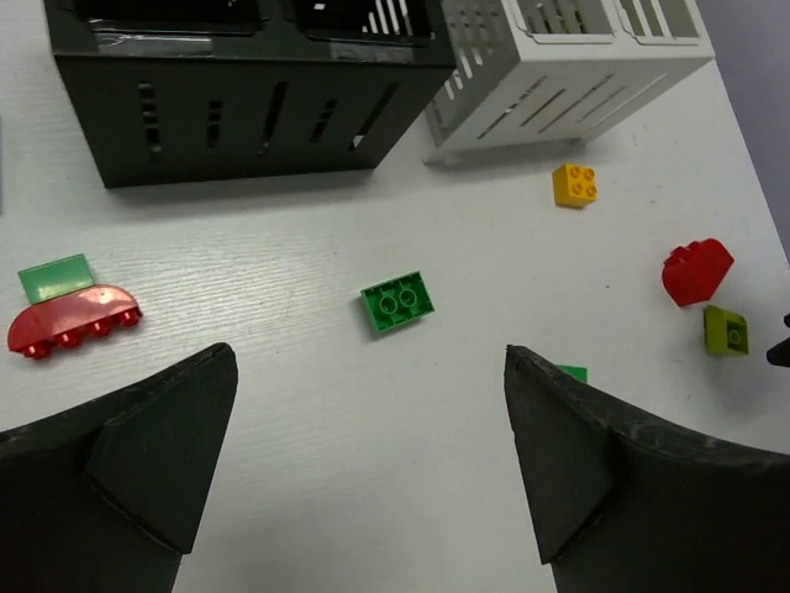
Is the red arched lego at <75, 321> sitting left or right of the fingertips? Horizontally, the red arched lego at <75, 321> is offset from the gripper to the left.
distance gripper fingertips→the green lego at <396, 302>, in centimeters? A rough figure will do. Measured from the fingertips, the green lego at <396, 302> is 19 centimeters away.
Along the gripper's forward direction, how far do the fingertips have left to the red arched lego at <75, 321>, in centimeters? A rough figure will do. Only counting the approach direction, the red arched lego at <75, 321> is forward of the fingertip plane by 7 centimeters.
